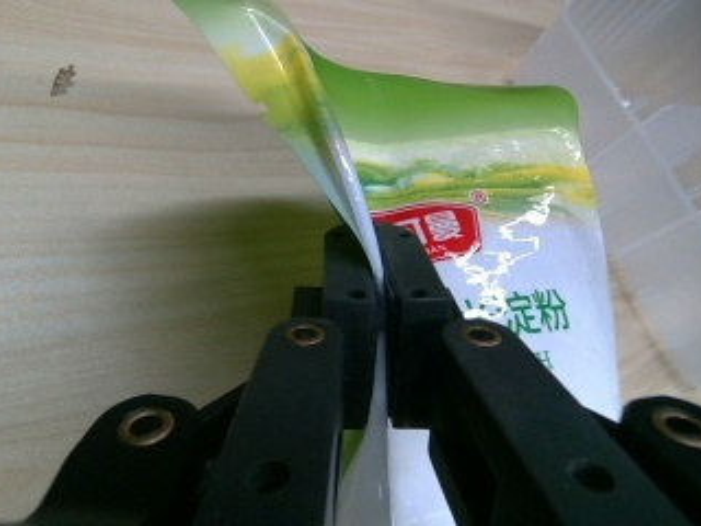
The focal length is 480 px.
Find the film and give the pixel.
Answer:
(535, 261)

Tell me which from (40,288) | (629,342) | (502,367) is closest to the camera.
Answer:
(502,367)

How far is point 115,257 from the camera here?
0.143m

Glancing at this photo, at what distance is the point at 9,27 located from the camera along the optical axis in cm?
15.9

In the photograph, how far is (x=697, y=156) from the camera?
0.337m

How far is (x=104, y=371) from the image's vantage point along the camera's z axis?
0.128 meters

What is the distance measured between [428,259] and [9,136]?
0.135 metres

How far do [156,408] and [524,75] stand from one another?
29.6 centimetres

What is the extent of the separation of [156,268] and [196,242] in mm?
16

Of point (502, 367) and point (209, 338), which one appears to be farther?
point (209, 338)

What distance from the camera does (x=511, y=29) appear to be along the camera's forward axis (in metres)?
0.344

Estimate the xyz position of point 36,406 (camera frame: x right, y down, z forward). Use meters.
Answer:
(-0.080, 0.036, 0.117)

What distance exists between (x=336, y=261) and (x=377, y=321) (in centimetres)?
1.6

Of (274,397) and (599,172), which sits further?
(599,172)

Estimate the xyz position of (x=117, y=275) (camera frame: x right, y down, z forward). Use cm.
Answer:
(-7.0, 0.4, 14.1)

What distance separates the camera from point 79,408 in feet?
0.399

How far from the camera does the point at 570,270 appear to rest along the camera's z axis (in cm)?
14.2

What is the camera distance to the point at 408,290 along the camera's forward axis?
8.5 cm
